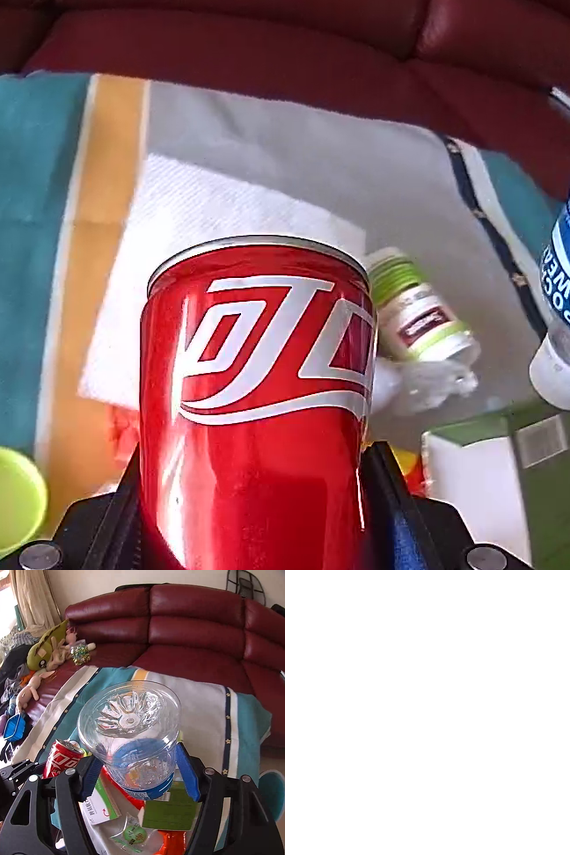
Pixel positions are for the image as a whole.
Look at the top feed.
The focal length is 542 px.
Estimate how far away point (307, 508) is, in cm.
8.9
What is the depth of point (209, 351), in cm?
9.9
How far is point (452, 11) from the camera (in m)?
0.96
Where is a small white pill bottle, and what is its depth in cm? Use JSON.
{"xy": [419, 311], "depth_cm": 32.9}
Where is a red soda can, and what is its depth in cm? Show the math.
Location: (262, 456)
Endpoints: (139, 486), (359, 483)
Size in pixels = √((359 − 139)² + (486 − 483)²) = 220 px
True size ≈ 4.1 cm
Depth = focal length × true size / size in pixels = 542 × 4.1 / 220 = 10.1 cm
